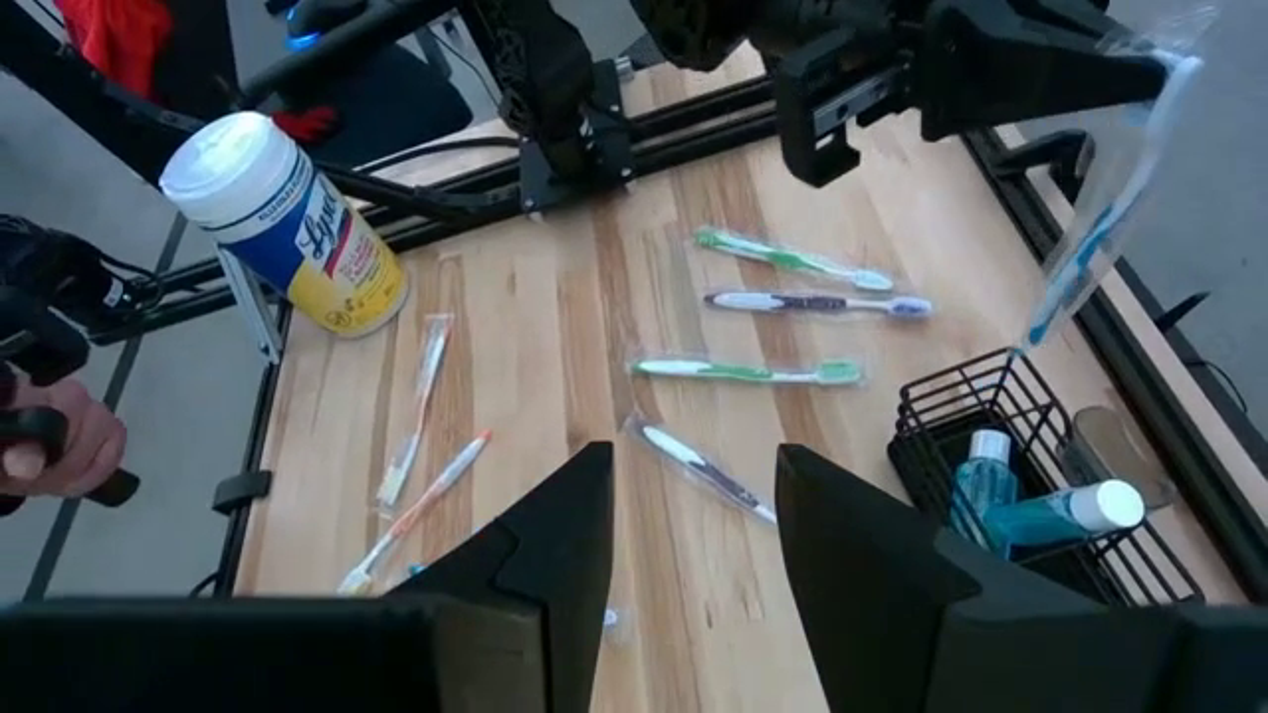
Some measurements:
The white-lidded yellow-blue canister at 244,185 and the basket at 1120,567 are 68 cm apart.
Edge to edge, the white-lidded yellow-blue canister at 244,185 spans 10 cm.
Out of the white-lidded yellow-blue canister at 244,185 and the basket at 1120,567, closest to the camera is the basket.
